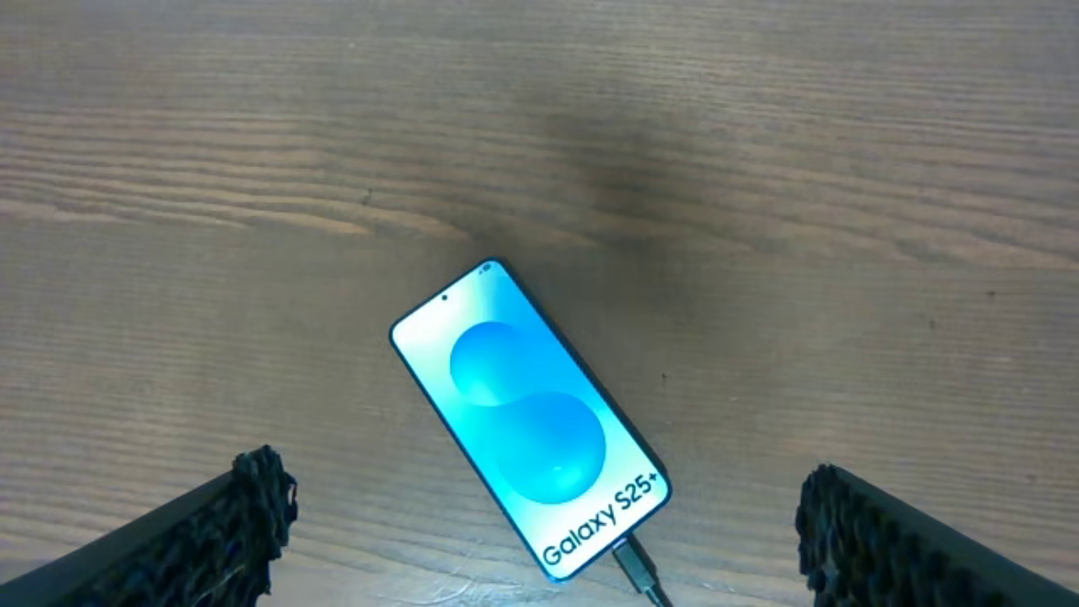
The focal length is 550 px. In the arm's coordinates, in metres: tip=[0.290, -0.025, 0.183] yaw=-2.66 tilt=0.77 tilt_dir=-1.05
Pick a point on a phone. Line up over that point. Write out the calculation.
Phone: pixel (567, 466)
Spot straight below the gripper: (552, 488)
Offset right in the image: about 0.007 m
Offset up in the image: about 0.011 m
Image right, in the arm's axes = (cos(yaw), sin(yaw)) = (cos(-2.66), sin(-2.66)) = (-0.886, -0.463)
Image up, in the arm's axes = (-sin(yaw), cos(yaw)) = (0.463, -0.886)
Move = offset right * image right + offset up * image up = 0.007 * (-0.886, -0.463) + 0.011 * (0.463, -0.886) = (-0.001, -0.013) m
Goal = tip + move = (0.290, -0.025) + (-0.001, -0.013) = (0.289, -0.038) m
Distance to move = sqrt((-0.001)^2 + (-0.013)^2) = 0.013 m
Lined up to begin with (within 0.02 m)? 0.013 < 0.02, so yes
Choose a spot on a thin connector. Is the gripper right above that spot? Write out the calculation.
Thin connector: pixel (631, 555)
Spot straight below the gripper: (552, 488)
Offset right in the image: about 0.037 m
Offset up in the image: about -0.031 m
Image right, in the arm's axes = (cos(yaw), sin(yaw)) = (cos(-2.66), sin(-2.66)) = (-0.886, -0.463)
Image up, in the arm's axes = (-sin(yaw), cos(yaw)) = (0.463, -0.886)
Move = offset right * image right + offset up * image up = 0.037 * (-0.886, -0.463) + (-0.031) * (0.463, -0.886) = (-0.047, 0.010) m
Goal = tip + move = (0.290, -0.025) + (-0.047, 0.010) = (0.243, -0.015) m
Distance to move = sqrt((-0.047)^2 + 0.010^2) = 0.048 m
Lined up (within 0.02 m)? 0.048 >= 0.02, so no
